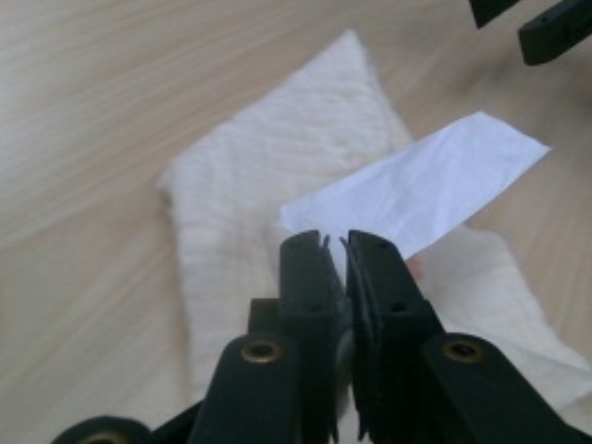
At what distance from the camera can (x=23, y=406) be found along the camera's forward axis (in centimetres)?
14.3

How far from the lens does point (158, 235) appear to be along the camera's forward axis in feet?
0.631

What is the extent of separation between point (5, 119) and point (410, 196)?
7.24 inches

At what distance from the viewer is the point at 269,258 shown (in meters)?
0.186

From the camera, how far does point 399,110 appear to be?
27.9 cm

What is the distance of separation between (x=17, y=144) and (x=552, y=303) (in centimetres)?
23.7

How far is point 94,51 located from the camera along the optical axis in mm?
260

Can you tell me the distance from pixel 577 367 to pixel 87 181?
0.679 ft

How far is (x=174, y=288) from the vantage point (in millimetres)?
179

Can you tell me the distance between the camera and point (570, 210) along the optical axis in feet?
0.829

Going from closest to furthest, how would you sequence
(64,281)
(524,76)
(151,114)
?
(64,281), (151,114), (524,76)

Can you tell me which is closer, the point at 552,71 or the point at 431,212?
the point at 431,212

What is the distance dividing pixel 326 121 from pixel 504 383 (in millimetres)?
176

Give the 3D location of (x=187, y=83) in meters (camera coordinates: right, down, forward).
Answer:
(-0.056, -0.072, 0.258)

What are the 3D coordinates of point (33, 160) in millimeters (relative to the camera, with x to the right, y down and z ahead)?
(-110, -26, 205)

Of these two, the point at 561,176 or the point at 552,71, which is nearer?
the point at 561,176

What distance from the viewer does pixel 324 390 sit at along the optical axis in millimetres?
77

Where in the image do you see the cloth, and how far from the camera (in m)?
[283,185], 0.204 m
